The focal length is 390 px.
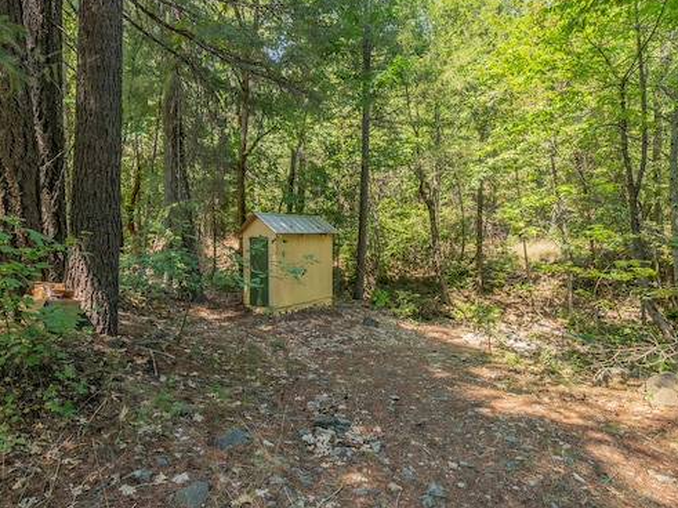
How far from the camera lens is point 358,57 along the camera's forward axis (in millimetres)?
10555

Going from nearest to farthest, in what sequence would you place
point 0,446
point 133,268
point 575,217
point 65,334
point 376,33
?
point 0,446 < point 65,334 < point 133,268 < point 575,217 < point 376,33

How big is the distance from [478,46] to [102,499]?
1337cm

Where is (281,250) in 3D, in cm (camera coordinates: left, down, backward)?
(124, -7, -837)

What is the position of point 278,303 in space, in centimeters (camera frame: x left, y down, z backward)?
(135, 109, -868)

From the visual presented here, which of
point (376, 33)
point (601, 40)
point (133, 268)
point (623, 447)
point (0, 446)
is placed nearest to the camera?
point (0, 446)

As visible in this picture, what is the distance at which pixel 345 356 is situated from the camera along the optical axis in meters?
6.09

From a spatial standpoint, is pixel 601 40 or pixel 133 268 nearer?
pixel 133 268

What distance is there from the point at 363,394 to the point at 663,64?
6909 millimetres

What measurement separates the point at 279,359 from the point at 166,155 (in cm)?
492

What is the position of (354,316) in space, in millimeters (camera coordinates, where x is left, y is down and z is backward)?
(-354, 1504, -9411)

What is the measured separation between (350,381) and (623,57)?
6799 millimetres

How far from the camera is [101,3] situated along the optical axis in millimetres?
3388

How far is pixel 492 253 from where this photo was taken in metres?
15.4

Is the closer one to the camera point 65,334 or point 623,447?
point 65,334

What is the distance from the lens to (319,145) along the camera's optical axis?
1320 cm

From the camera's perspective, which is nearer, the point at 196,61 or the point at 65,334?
the point at 65,334

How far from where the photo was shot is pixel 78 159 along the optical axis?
11.2 ft

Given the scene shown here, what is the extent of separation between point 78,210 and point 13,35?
1.36 meters

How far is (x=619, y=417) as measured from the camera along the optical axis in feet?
13.2

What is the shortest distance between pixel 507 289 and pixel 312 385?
1019 cm

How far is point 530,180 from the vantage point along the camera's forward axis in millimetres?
10969

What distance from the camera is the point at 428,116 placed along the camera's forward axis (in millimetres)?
12377
